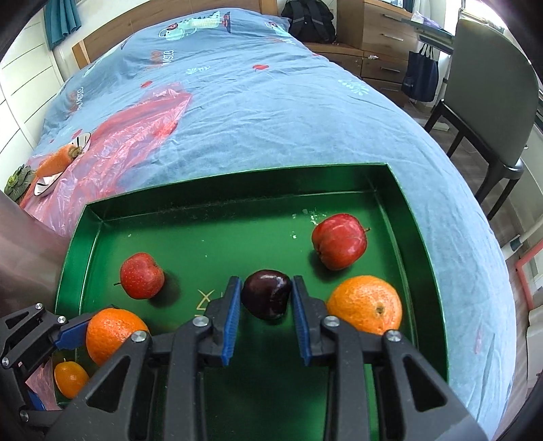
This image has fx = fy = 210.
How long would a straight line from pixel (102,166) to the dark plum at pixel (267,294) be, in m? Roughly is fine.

Straight line: 0.25 m.

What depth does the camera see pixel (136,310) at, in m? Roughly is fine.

I'd say 0.13 m.

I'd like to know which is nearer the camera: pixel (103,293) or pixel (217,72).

Pixel (103,293) is nearer the lens.

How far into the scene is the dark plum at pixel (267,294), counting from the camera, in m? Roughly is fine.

0.11 m.

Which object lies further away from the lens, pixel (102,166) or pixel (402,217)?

My answer is pixel (102,166).

